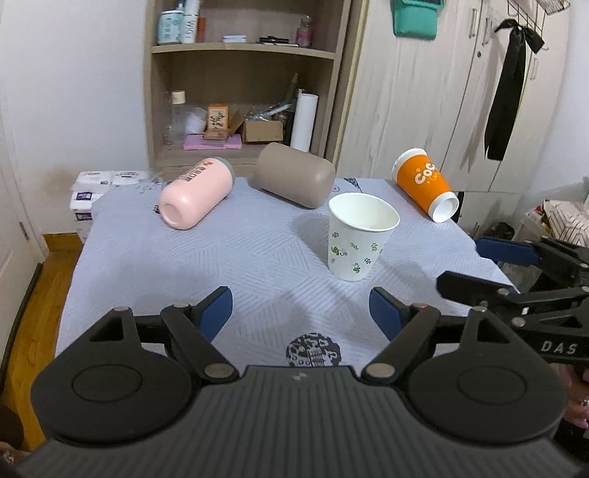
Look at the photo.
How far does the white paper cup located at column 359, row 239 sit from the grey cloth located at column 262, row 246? approx 4.8 inches
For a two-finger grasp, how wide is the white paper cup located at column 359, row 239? Close to 2.5 inches.
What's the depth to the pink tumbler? It's roughly 12.0 inches from the lens.
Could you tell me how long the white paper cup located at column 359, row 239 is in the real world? It's 3.7 inches long.
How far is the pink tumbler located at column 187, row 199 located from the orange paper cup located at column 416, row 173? ~15.2 inches
